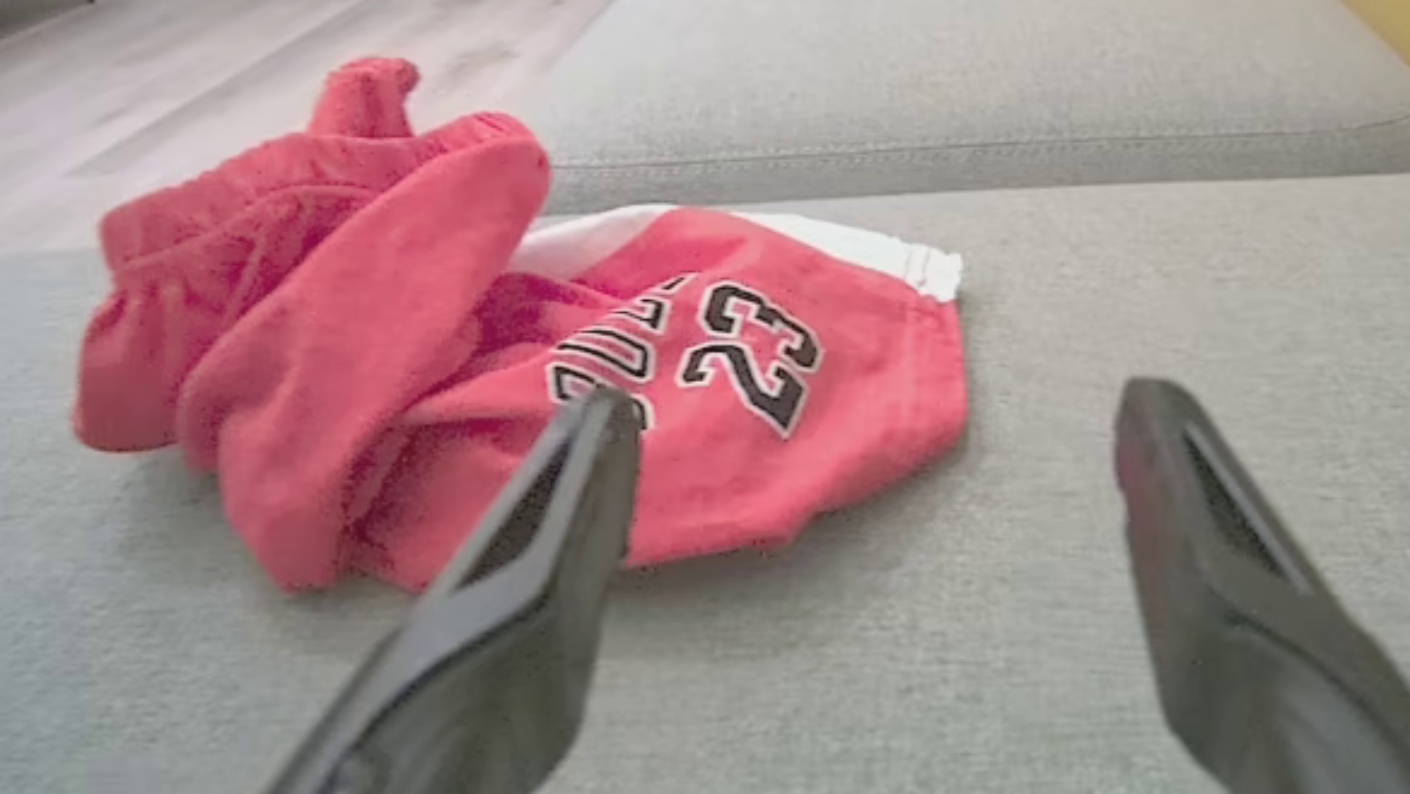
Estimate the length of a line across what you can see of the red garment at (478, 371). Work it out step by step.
Actual span ≈ 18.3 cm
Edges: (101, 238), (847, 502)
Span in pixels = √((847 - 101)² + (502 - 238)²) = 791 px
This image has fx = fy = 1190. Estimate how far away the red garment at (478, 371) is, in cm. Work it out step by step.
Depth = focal length × actual span / span in pixels = 1190 × 18.3 / 791 = 27.5 cm
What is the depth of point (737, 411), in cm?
25.8
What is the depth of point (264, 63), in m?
2.148
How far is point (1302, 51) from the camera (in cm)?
68.1
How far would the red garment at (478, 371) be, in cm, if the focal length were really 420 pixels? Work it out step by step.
Depth = focal length × actual span / span in pixels = 420 × 18.3 / 791 = 9.7 cm
